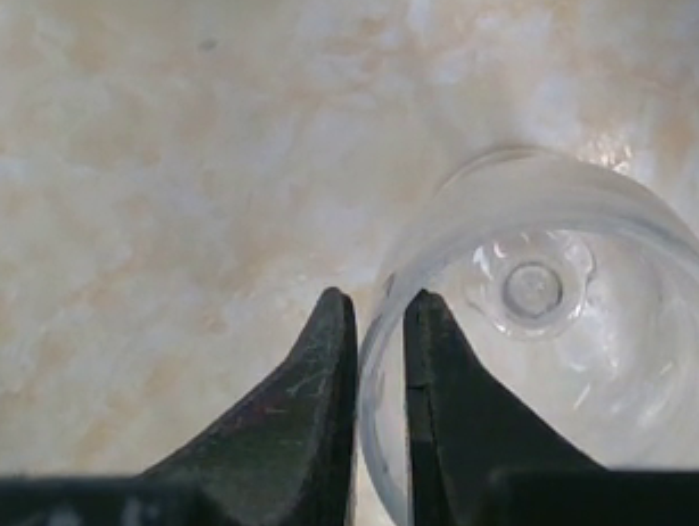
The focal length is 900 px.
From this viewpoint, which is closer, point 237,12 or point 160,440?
point 237,12

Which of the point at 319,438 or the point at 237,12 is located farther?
the point at 237,12

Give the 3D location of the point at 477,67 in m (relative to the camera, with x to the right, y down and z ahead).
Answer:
(0.043, -0.066, 0.296)

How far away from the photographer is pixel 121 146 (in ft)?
1.046

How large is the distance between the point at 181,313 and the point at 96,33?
0.103 meters

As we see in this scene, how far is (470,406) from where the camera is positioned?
0.096 meters

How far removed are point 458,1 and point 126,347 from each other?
0.169 metres

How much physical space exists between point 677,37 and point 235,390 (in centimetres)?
19.5

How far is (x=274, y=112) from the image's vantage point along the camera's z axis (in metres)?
0.309

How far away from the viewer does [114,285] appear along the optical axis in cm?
32.6

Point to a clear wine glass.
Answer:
(597, 319)

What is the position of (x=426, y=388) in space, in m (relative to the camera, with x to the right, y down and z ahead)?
(0.009, 0.014, 0.104)

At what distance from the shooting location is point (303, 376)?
0.106m

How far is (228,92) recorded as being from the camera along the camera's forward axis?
1.018ft

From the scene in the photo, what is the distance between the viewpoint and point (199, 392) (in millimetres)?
327

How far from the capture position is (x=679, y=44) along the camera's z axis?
11.21 inches

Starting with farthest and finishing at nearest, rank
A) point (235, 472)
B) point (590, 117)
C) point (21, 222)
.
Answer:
point (21, 222), point (590, 117), point (235, 472)

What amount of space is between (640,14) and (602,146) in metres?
0.046
